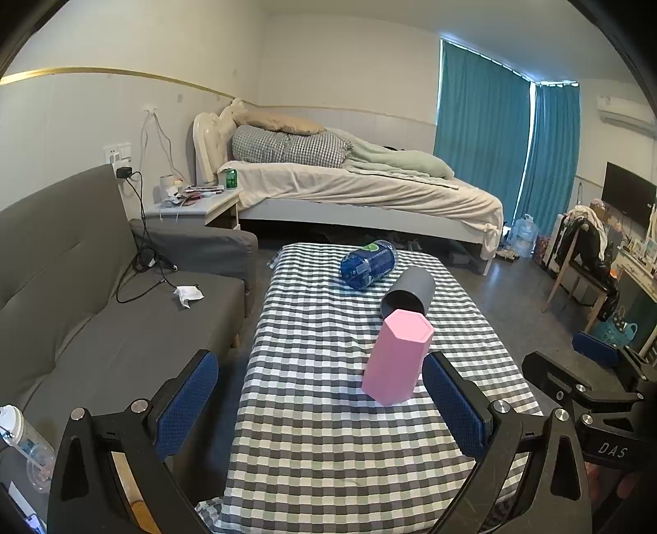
To focus on the blue plastic bottle @ (368, 264) instead of the pink cup, should a photographer set the lens nearer or farther?
Answer: farther
If they were exactly equal in size, which would fill less of the frame: the blue plastic bottle @ (368, 264) or the pink cup?
Answer: the blue plastic bottle
Turn the image a quarter turn counterclockwise. Which of the pink cup or the blue plastic bottle @ (368, 264) would then be further left?
Answer: the blue plastic bottle
